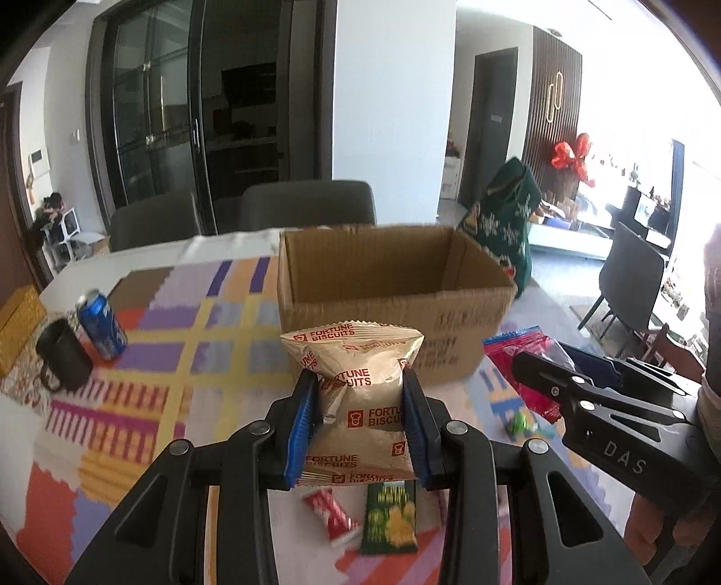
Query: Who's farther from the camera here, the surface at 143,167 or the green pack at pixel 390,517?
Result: surface at 143,167
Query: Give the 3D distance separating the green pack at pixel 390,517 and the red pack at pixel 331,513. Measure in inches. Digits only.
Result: 2.1
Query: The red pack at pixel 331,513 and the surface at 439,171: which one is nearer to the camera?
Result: red pack at pixel 331,513
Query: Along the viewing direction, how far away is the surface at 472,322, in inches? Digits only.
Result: 10.3
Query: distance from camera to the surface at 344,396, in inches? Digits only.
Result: 4.0
